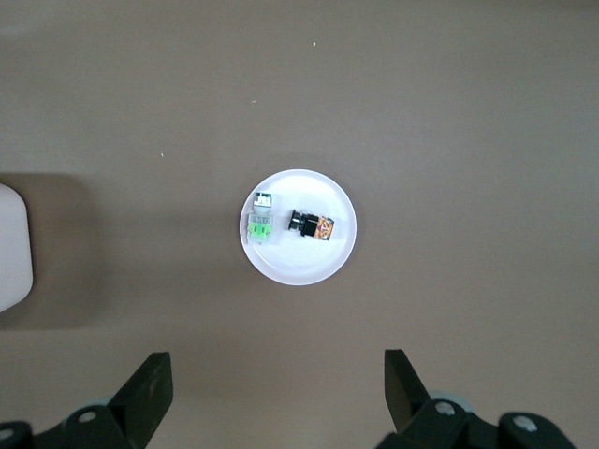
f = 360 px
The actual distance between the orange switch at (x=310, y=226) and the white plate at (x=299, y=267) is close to 7.3 centimetres.
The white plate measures 18.9 centimetres across.
